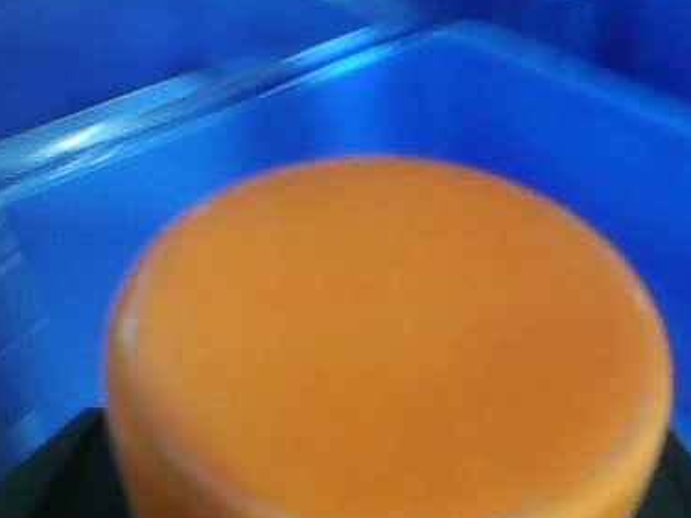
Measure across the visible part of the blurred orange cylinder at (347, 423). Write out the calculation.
Physical size ≈ 4.7 cm
Endpoints: (109, 423), (667, 423)
Size in pixels = 667 - 109 = 558 px
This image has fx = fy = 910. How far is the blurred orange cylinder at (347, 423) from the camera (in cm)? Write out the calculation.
Depth = focal length × physical size / size in pixels = 910 × 4.7 / 558 = 7.7 cm
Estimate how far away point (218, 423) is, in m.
0.072
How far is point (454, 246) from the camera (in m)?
0.088
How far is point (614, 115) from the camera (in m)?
0.481
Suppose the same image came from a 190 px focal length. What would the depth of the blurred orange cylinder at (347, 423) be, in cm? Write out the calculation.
Depth = focal length × physical size / size in pixels = 190 × 4.7 / 558 = 1.6 cm
